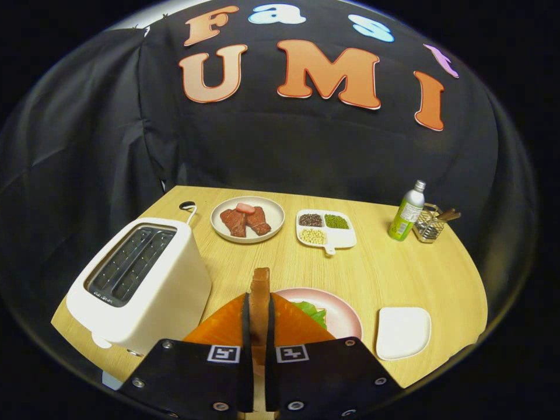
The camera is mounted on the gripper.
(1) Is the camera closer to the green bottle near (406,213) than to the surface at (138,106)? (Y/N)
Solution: Y
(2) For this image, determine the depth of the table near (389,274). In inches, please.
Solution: Looks like 14.5 in.
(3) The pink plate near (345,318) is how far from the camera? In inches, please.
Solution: I'd say 10.2 in.
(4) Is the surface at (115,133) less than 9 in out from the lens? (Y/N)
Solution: N
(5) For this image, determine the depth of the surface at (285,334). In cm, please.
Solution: The depth is 8.1 cm.
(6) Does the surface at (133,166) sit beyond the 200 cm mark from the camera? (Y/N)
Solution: N
